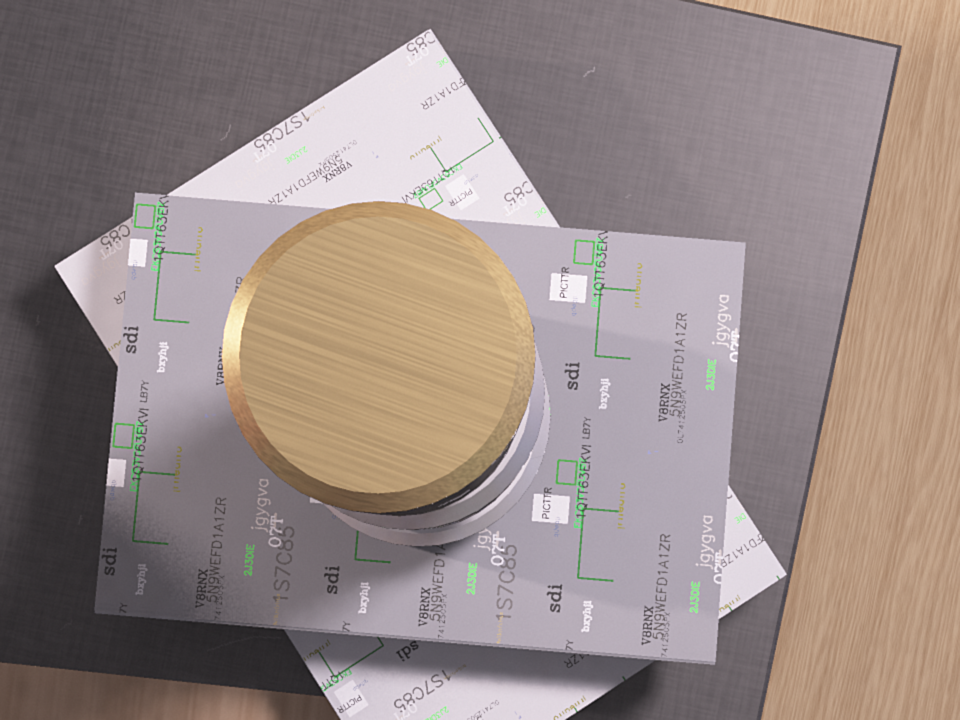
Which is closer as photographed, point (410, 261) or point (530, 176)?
point (410, 261)

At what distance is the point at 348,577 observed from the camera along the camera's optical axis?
2.238 ft

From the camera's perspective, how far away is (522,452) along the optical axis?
543mm

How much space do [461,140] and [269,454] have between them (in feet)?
1.049

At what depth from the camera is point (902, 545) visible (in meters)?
1.427

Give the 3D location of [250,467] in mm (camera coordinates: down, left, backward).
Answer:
(37, 78, -685)

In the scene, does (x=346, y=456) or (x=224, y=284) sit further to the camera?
(x=224, y=284)

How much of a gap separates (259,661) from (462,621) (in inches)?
3.80

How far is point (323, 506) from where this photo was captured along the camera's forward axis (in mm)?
684

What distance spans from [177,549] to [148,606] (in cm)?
2.1

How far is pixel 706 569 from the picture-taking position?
26.88 inches

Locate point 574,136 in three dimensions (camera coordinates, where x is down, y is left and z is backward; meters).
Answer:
(-0.084, -0.035, -0.754)

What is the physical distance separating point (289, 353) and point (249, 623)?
0.279 m

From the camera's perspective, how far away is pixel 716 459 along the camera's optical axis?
68.6cm

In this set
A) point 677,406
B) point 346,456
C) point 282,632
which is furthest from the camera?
point 282,632

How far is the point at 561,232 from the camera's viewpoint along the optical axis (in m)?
0.692

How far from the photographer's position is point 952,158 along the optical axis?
145.0cm
